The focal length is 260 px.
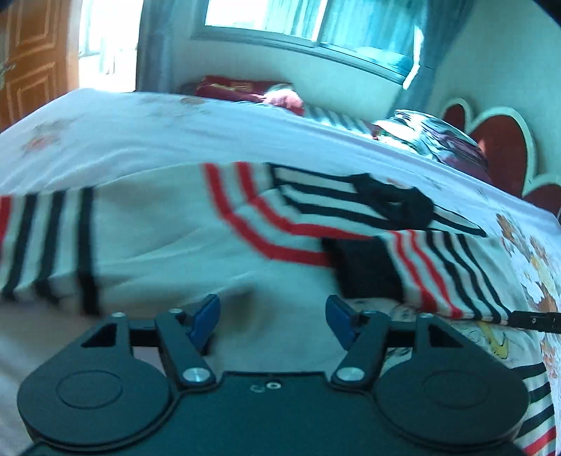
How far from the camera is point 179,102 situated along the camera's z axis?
0.458 metres

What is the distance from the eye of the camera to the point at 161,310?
165 millimetres

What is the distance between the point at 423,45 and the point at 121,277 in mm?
2136

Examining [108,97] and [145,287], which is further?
[108,97]

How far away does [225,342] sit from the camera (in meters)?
0.162

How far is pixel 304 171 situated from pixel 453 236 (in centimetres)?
24.3

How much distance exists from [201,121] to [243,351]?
388 millimetres

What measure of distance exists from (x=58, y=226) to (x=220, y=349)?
193 millimetres

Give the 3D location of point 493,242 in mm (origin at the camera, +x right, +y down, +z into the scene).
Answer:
(382, 8, 338)

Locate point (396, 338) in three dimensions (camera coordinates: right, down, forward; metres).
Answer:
(0.045, 0.037, 0.084)

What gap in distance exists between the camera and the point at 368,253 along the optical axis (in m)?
0.246

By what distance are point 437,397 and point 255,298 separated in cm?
15.2

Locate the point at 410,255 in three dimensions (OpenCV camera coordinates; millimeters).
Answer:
(157, 20, 272)

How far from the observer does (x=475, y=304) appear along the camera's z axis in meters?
0.239

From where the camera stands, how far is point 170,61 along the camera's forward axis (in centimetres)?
140.6

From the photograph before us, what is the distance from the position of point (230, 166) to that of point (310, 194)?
0.333ft

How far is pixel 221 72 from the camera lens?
1.528 m

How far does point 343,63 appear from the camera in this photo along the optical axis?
1.528 metres

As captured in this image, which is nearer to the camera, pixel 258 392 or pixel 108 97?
pixel 258 392

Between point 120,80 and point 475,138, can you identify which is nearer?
point 475,138

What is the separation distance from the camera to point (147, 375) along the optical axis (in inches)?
2.16

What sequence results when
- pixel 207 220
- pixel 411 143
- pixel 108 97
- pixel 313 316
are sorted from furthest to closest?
pixel 411 143
pixel 108 97
pixel 207 220
pixel 313 316

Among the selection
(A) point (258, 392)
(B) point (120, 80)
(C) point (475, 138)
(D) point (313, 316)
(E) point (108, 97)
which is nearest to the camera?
(A) point (258, 392)
